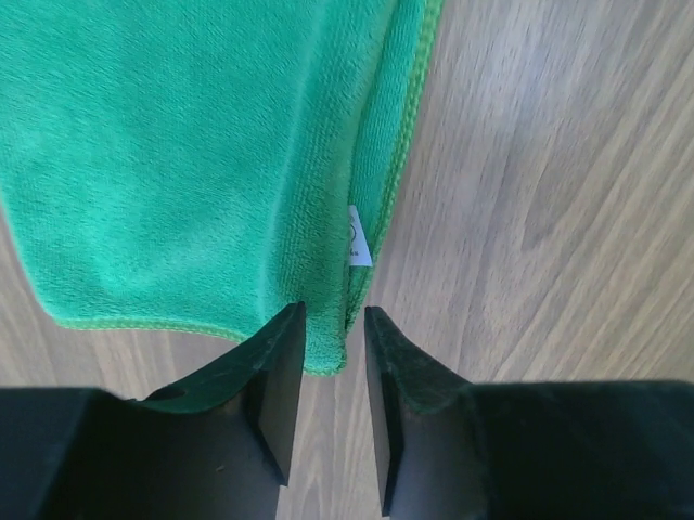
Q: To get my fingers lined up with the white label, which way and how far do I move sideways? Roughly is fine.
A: 0.01 meters to the right
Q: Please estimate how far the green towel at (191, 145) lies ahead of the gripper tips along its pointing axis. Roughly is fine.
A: 0.04 meters
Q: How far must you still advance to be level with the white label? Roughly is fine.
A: 0.02 meters
